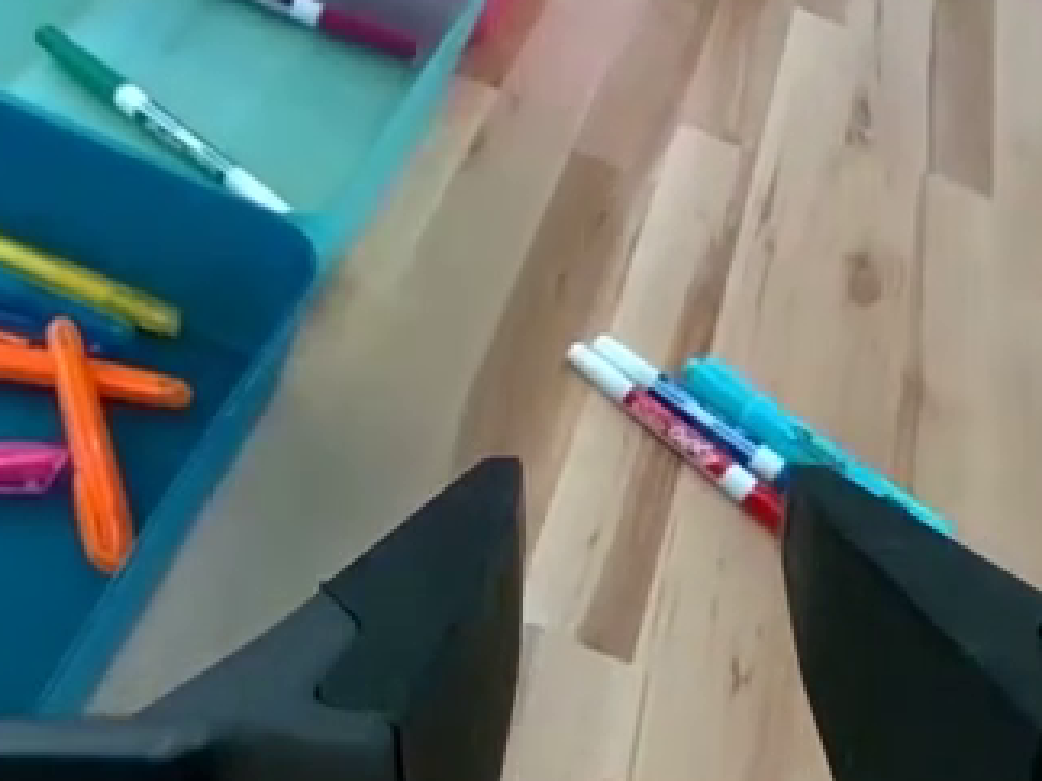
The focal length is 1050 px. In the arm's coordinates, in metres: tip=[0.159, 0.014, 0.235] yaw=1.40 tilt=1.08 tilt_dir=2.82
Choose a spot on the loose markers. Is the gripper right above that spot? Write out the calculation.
Loose markers: at (717, 430)
Where the gripper would land: below the picture
Error right in the picture ≈ 0.108 m
Error up in the picture ≈ 0.183 m
Picture right, in the arm's axes = (cos(yaw), sin(yaw)) = (cos(1.40), sin(1.40)) = (0.170, 0.985)
Picture up, in the arm's axes = (-sin(yaw), cos(yaw)) = (-0.985, 0.170)
Move = error right · picture right + error up · picture up = 0.108 · (0.170, 0.985) + 0.183 · (-0.985, 0.170) = (-0.162, 0.137) m
Target = tip + move = (0.159, 0.014) + (-0.162, 0.137) = (-0.003, 0.151) m
Length of the move = √((-0.162)² + 0.137²) = 0.212 m
Lined up (within 0.02 m)? 0.212 ≥ 0.02, so no
